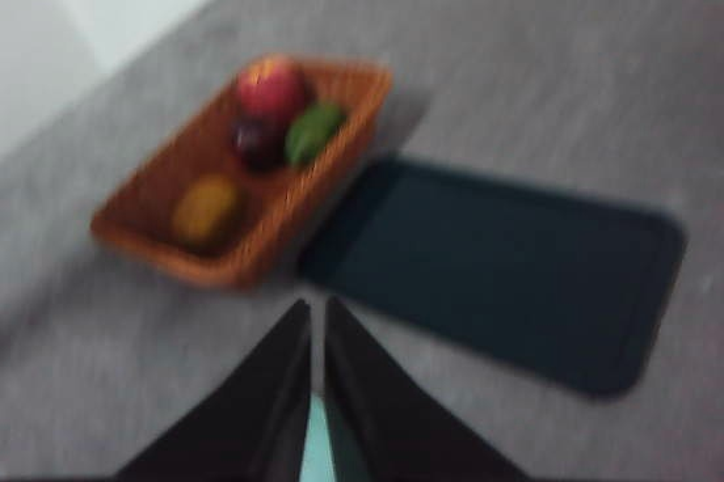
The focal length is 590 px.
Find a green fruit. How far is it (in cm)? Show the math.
Position in the image: (318, 125)
Edges: (286, 157), (337, 106)
Size in the image = √((337 - 286)² + (157 - 106)²) = 72 px
Physical size ≈ 7.0 cm
Depth = focal length × physical size / size in the image = 590 × 7.0 / 72 = 57.4 cm
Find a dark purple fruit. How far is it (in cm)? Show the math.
Position in the image: (256, 138)
Edges: (232, 143), (283, 143)
Size in the image = 283 - 232 = 51 px
Physical size ≈ 5.0 cm
Depth = focal length × physical size / size in the image = 590 × 5.0 / 51 = 57.8 cm
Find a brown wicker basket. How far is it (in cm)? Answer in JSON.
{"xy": [134, 220], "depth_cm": 56.9}
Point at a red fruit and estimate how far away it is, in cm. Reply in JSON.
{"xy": [273, 93], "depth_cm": 60.6}
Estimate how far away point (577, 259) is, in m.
0.44
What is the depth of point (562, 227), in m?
0.46
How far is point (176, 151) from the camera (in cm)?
59.8
